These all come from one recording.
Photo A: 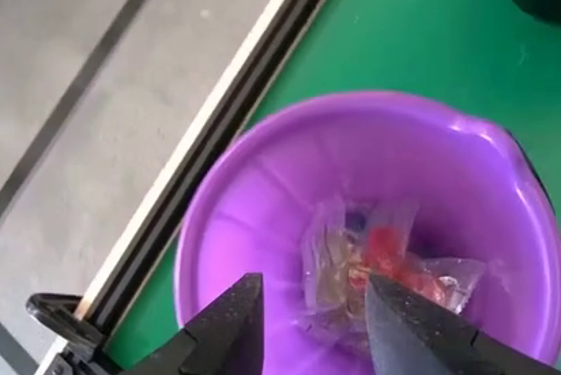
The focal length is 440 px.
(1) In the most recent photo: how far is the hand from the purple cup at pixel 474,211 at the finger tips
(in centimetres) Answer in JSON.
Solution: {"answer_cm": 14.8}
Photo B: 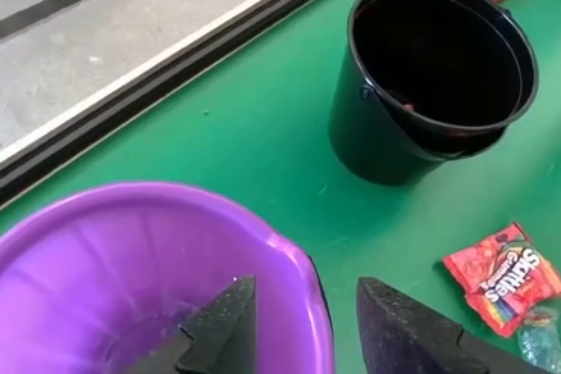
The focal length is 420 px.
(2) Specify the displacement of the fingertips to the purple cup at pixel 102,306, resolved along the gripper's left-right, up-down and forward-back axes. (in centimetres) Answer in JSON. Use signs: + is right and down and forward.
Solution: {"right_cm": -12.2, "down_cm": 8.9, "forward_cm": 13.9}
